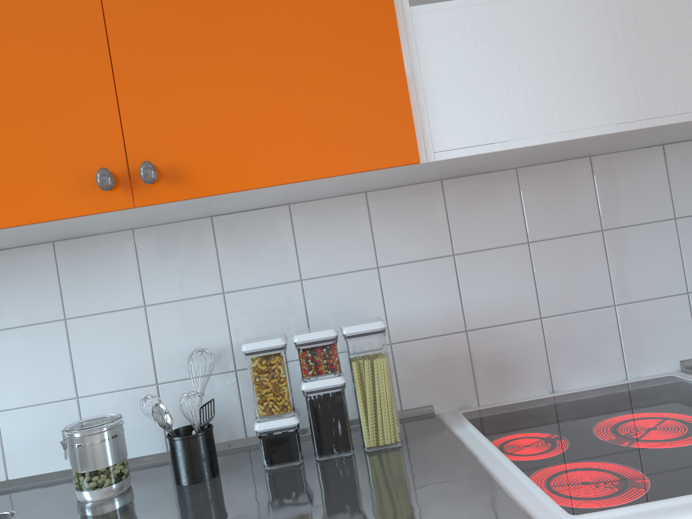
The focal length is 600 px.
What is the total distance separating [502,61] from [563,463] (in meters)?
0.72

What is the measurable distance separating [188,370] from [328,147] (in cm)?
63

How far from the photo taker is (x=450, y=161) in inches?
45.0

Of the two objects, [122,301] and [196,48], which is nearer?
[196,48]

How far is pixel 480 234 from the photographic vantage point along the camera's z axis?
145 centimetres

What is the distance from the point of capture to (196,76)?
3.51 ft

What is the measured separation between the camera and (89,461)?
1192mm

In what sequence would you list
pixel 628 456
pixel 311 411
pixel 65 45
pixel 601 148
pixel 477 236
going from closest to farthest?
pixel 628 456 < pixel 65 45 < pixel 311 411 < pixel 601 148 < pixel 477 236

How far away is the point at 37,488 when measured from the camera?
4.42ft

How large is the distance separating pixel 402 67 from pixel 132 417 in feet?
3.25

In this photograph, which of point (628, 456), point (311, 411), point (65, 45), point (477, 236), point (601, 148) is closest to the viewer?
point (628, 456)

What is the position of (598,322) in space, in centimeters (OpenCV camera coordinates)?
(66, 17, 146)

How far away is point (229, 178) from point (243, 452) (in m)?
0.66

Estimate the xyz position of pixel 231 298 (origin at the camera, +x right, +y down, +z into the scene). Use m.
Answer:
(-0.23, 0.11, 1.42)

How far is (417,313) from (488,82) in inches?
22.7

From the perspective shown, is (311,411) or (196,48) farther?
(311,411)

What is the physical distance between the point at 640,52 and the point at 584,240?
1.61 ft

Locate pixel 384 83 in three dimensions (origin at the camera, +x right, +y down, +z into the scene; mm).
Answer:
(103, -307, 1086)

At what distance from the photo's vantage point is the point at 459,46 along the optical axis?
111 cm

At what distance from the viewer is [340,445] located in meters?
1.22

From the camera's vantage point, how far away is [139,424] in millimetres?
1408

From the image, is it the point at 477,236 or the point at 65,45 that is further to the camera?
the point at 477,236

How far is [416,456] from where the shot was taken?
1154 millimetres
